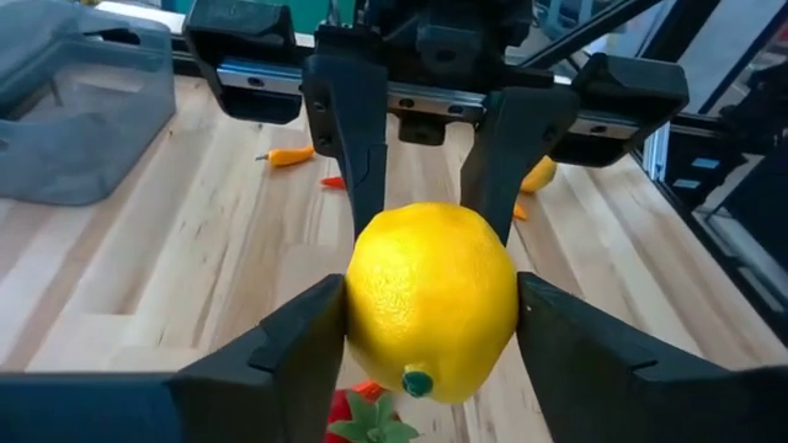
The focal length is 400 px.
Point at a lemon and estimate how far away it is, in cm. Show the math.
Position in the image: (431, 277)
Edge pixels: (432, 203), (432, 396)
Span in pixels = 396 - 203 = 193 px
True span ~ 4.8 cm
Depth = focal length * true span / span in pixels = 400 * 4.8 / 193 = 9.9 cm
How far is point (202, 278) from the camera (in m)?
0.29
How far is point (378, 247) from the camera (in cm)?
10.1
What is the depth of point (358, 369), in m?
0.27
